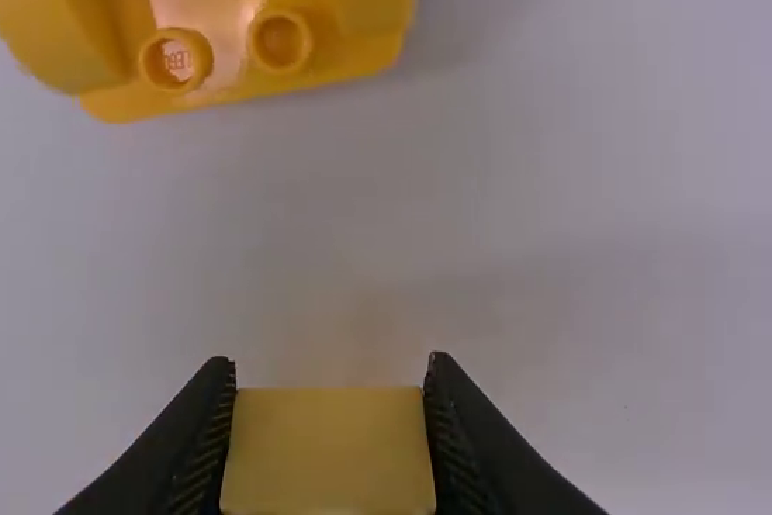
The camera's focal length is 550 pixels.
Operator: Check the distance from my fingertips to the yellow block at (x=329, y=453). Use a full sentence.
Robot: The Euclidean distance from the gripper fingertips to the yellow block at (x=329, y=453) is 0.5 inches.
